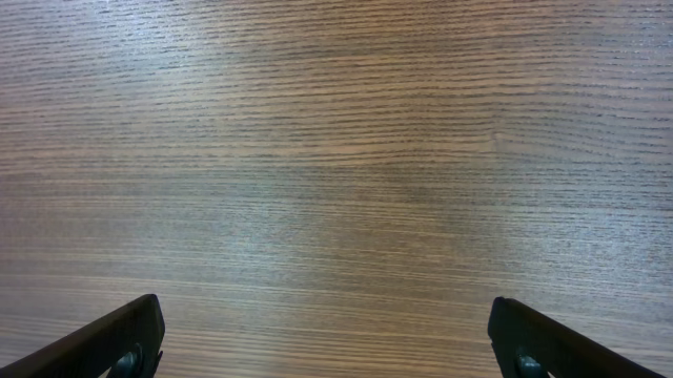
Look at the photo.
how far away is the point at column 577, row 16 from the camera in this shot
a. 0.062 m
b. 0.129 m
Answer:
b
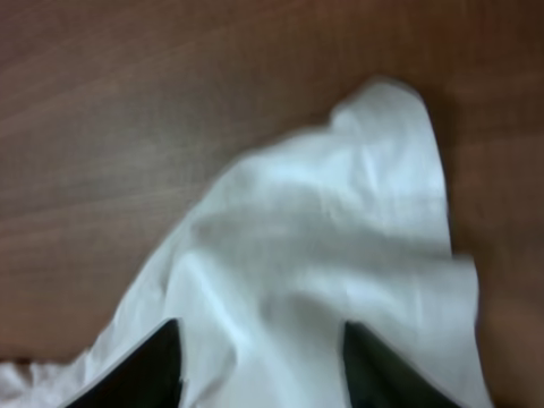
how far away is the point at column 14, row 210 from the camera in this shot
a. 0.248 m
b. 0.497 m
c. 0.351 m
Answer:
a
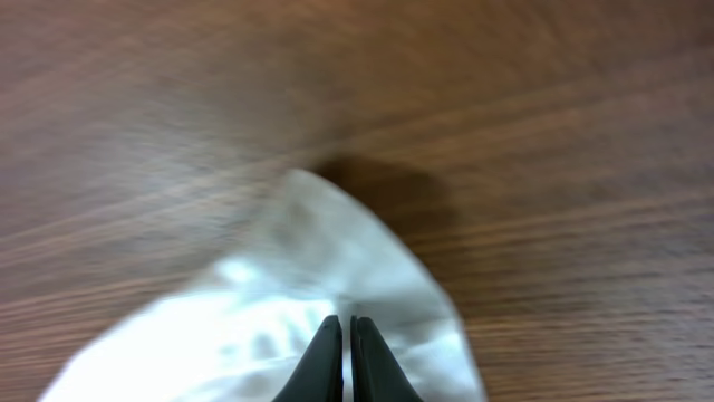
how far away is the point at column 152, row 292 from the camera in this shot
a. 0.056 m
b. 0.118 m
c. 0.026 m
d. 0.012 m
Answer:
b
